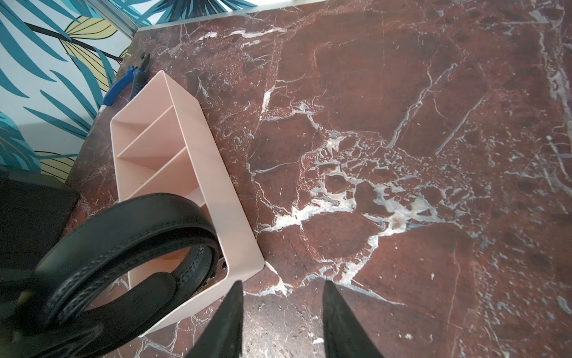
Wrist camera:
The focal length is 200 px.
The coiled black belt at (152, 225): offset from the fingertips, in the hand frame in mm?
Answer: Left 85 mm / up 3 mm / forward 40 mm
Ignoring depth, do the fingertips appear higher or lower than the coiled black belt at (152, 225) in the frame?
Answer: Lower
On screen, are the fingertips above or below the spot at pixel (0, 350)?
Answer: Above
